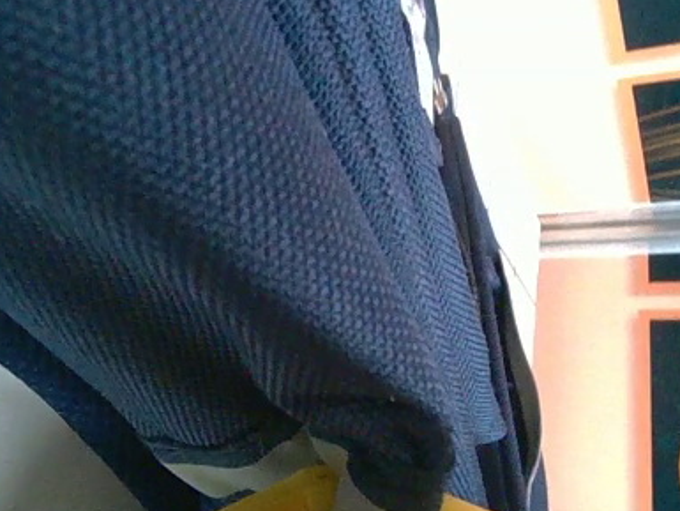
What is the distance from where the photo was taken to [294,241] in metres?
0.06

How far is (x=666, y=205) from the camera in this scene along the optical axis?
2.488 ft

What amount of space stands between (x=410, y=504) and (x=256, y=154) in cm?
3.5

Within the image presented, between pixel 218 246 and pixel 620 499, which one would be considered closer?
pixel 218 246

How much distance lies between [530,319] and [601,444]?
14.8 cm

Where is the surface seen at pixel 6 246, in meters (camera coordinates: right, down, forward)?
(-0.032, -0.001, 0.066)

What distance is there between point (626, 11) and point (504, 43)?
0.300ft

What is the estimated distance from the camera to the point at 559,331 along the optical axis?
0.78 m

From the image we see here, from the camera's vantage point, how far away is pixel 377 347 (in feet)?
0.22

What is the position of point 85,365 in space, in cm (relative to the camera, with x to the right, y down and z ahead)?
(-2.9, 1.3, 8.0)

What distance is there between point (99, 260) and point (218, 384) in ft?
0.07

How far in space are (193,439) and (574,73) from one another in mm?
570

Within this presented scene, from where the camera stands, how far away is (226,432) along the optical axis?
0.09 m

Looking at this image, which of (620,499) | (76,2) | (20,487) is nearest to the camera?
(76,2)

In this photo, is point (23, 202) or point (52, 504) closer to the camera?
point (23, 202)

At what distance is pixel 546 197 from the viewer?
0.77 meters

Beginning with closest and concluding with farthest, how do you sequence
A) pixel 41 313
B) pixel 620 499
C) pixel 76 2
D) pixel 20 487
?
pixel 76 2 < pixel 41 313 < pixel 20 487 < pixel 620 499

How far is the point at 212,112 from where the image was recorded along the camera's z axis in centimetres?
5.9

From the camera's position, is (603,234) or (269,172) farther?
(603,234)

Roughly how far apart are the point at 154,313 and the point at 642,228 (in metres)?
0.79

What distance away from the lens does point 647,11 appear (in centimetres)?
51.7

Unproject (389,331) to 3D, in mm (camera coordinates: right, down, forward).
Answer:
(5, 7, 67)

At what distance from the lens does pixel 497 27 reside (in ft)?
1.76
